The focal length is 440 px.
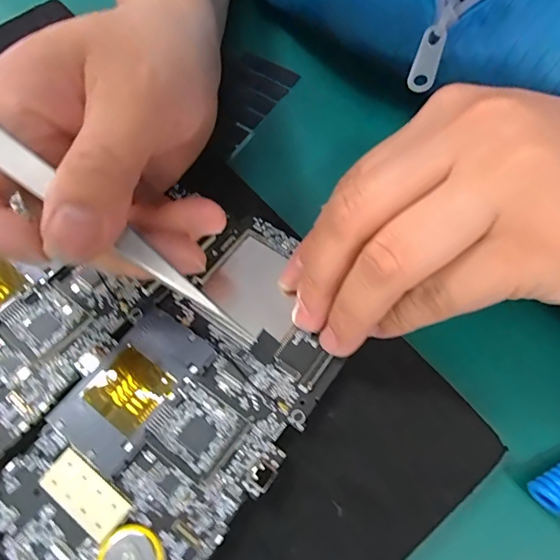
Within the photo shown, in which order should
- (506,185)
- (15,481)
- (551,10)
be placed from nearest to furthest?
1. (506,185)
2. (15,481)
3. (551,10)

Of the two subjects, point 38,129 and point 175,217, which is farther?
point 175,217

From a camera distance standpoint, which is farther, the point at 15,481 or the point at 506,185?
the point at 15,481

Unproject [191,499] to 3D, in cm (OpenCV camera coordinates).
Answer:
(-3.0, 7.4, 14.5)

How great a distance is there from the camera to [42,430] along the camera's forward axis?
15.3 cm

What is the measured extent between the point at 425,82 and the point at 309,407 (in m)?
0.148

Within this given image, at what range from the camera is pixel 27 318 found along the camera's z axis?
0.173 m

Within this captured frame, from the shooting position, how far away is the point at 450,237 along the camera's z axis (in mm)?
128

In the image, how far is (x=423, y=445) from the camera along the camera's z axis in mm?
164

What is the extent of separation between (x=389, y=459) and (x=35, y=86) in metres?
0.171

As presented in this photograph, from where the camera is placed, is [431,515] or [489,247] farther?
[431,515]

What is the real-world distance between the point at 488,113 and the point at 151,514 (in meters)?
0.159

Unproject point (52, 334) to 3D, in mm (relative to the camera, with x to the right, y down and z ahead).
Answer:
(-90, 22, 170)

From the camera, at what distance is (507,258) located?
0.125 m

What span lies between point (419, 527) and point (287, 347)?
7.6 cm

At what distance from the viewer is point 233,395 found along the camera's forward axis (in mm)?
163

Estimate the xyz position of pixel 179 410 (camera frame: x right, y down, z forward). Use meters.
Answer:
(-0.037, 0.048, 0.159)

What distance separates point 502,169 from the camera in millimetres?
121

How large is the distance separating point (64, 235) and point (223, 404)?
8.0cm

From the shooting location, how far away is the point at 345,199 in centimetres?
14.3

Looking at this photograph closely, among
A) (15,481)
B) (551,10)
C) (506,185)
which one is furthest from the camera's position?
(551,10)

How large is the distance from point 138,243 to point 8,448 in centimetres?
8.6

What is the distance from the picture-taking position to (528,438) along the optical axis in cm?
17.5
